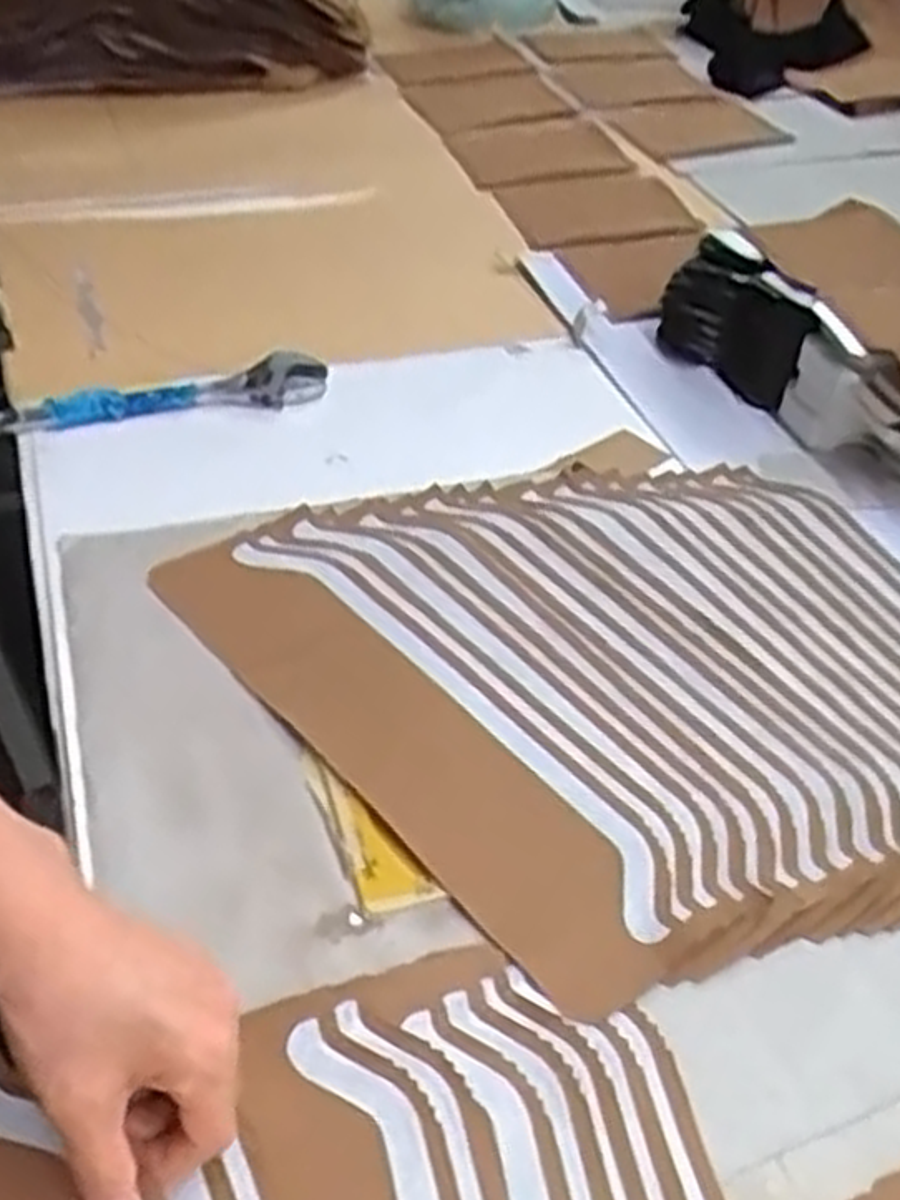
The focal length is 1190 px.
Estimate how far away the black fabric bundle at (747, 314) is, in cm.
94.1
